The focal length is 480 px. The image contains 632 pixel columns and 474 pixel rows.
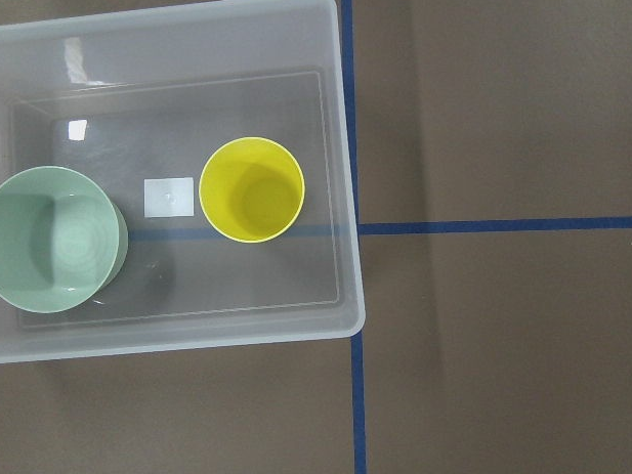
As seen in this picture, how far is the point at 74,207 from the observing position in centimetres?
42.8

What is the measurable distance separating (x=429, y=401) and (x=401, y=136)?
232 millimetres

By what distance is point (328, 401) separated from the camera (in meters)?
0.411

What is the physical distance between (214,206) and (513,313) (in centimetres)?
26.7

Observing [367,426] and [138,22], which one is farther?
[367,426]

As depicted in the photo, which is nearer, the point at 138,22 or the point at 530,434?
the point at 138,22

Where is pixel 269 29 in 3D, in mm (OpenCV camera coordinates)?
(-35, -159, 366)

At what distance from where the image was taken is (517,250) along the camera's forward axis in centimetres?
41.2

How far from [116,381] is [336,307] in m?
0.205

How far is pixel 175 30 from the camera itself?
356 mm

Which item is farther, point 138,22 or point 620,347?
point 620,347

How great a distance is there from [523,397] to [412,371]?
0.317ft

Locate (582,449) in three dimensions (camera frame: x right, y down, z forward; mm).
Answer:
(225, 180, 399)

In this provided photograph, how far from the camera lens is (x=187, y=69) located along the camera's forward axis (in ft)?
1.374

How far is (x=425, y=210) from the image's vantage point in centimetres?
41.8

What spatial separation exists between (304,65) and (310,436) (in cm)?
32.7

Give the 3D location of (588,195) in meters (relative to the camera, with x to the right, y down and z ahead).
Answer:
(0.236, -0.036, 0.412)

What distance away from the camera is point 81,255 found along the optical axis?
0.426 metres

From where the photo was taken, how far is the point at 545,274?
41.0 centimetres

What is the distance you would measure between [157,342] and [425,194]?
0.250 m

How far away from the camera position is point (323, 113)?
42.7 cm
